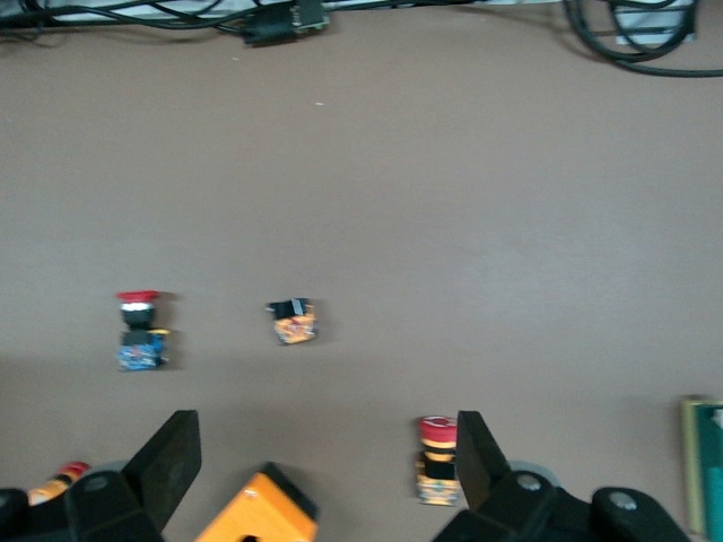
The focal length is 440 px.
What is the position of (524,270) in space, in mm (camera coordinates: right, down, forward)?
(159, -6, 435)

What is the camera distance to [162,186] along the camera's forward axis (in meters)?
0.460

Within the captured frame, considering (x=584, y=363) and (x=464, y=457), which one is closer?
(x=464, y=457)

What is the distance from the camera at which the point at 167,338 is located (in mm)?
449

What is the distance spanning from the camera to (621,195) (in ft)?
1.426

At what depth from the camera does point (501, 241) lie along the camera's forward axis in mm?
438

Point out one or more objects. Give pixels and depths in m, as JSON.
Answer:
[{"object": "red pushbutton", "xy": [437, 463], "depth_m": 0.402}, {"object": "orange box", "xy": [258, 514], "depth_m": 0.371}]

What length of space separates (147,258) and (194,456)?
1.183 ft

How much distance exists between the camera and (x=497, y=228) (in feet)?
1.440

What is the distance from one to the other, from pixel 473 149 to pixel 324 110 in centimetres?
16.0

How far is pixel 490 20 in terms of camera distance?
453mm

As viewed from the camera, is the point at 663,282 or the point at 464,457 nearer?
the point at 464,457

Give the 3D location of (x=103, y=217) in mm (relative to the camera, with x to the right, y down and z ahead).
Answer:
(-277, -62, 461)

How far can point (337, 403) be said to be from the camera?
43.5 cm

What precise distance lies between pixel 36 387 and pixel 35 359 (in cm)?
2.9

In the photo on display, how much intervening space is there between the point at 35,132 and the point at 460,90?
45.8 cm

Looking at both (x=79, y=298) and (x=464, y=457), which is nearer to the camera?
(x=464, y=457)

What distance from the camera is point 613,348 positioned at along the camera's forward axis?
1.396 ft
